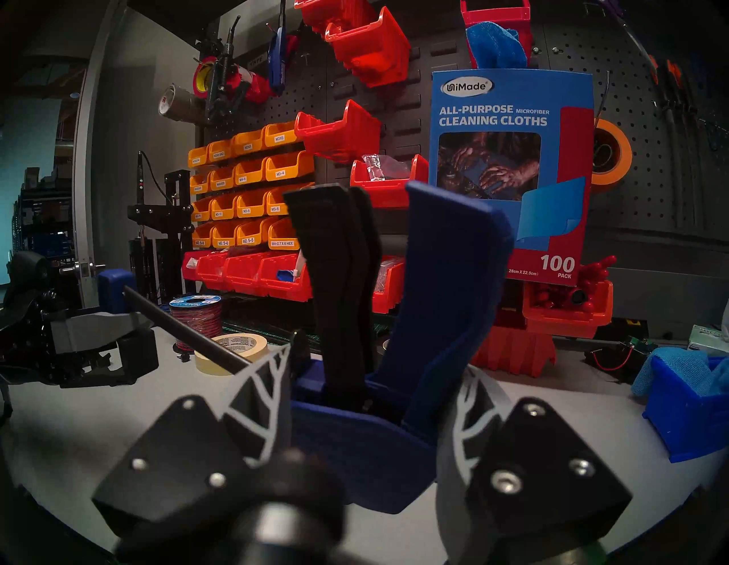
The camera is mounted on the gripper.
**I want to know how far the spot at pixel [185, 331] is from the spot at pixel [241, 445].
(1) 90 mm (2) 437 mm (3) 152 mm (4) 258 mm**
(3)

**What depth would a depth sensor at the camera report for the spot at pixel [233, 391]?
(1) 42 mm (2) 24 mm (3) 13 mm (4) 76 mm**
(4)

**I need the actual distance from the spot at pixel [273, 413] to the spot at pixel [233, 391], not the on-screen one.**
15 mm

